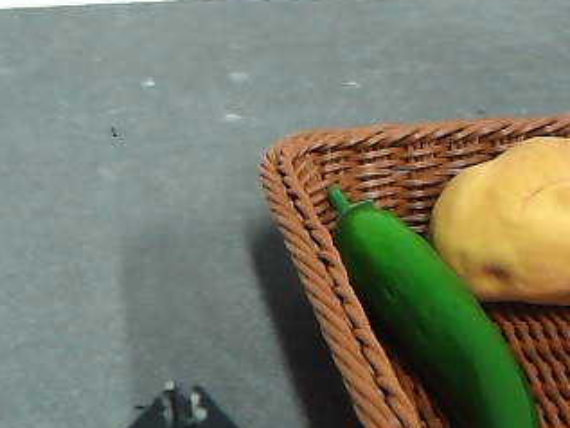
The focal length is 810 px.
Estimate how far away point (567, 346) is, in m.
0.31
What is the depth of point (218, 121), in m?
0.52
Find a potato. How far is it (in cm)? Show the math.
Position in the image: (554, 222)
Endpoints: (554, 137), (554, 303)
Size in the image = 303 - 137 = 166 px
Actual size ≈ 6.4 cm
Depth = focal length * actual size / size in the image = 810 * 6.4 / 166 = 31.2 cm
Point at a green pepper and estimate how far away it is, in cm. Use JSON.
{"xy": [418, 301], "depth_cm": 29.2}
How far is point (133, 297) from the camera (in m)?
0.36
